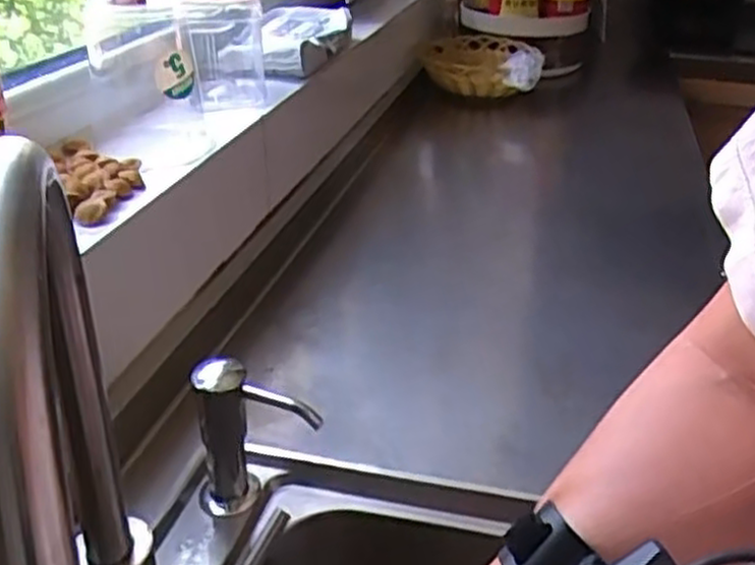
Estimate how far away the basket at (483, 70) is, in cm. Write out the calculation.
Edges: (421, 63), (544, 63)
Real size ≈ 23.6 cm
Size in pixels = 544 − 421 = 123 px
Focal length ≈ 750 px
Depth = focal length × real size ÷ size in pixels = 750 × 23.6 ÷ 123 = 143.9 cm
